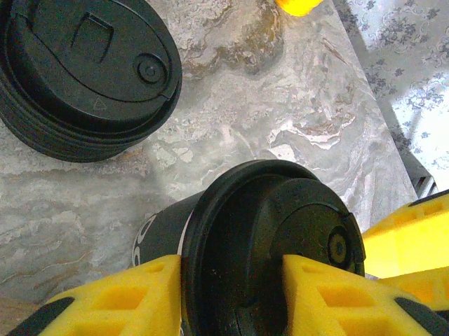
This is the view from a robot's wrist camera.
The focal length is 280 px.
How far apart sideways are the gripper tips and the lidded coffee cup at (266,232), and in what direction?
right 1.1 cm
